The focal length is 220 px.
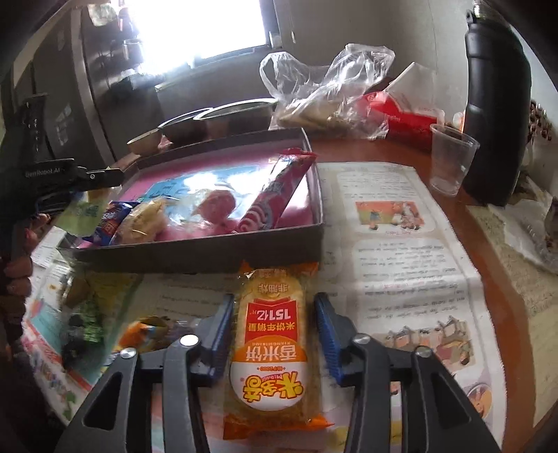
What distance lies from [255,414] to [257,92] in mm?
1407

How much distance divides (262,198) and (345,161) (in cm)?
17.8

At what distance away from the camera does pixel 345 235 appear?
6.58 inches

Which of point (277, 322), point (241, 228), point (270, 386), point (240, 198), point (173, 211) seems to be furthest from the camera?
point (240, 198)

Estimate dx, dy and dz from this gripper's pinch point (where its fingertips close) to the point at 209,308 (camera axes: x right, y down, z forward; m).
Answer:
(-0.047, 0.007, 0.006)

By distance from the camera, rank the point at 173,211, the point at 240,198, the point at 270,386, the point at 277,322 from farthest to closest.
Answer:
the point at 240,198
the point at 173,211
the point at 277,322
the point at 270,386

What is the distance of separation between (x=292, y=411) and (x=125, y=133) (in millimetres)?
1266

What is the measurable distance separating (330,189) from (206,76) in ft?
4.34

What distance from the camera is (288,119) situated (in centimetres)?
34.6

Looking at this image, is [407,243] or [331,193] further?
[331,193]

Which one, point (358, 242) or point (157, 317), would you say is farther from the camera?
point (358, 242)

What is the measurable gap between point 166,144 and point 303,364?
2.184 ft

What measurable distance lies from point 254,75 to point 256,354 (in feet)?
4.56

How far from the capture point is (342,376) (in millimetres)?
64

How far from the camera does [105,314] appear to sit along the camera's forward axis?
0.445 feet

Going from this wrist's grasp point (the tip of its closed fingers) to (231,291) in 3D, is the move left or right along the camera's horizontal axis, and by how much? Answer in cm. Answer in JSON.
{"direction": "left", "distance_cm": 3.2}

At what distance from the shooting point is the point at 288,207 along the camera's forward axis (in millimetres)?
183

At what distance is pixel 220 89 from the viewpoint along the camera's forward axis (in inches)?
40.96

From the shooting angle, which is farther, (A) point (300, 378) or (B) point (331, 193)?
(B) point (331, 193)

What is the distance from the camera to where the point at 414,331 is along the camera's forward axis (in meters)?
0.10

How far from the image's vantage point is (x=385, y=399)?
45mm

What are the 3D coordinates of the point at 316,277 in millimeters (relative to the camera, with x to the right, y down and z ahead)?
(27, 23, 143)

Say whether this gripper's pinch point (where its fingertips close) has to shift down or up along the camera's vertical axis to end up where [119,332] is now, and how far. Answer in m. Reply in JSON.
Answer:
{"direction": "down", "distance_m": 0.033}

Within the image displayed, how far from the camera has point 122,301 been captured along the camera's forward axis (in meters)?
0.14

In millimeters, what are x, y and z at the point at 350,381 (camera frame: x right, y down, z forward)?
(27, 50, 64)

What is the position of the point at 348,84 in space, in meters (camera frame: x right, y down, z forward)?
(0.099, -0.219, 0.223)

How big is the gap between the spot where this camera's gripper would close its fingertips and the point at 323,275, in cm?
3.7
